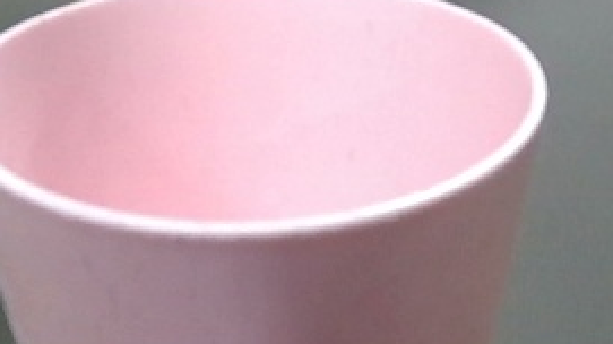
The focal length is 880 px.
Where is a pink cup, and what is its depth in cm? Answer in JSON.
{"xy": [245, 188], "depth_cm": 14.3}
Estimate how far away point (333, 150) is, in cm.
14.1
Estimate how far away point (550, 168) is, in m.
0.41
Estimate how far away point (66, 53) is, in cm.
12.0
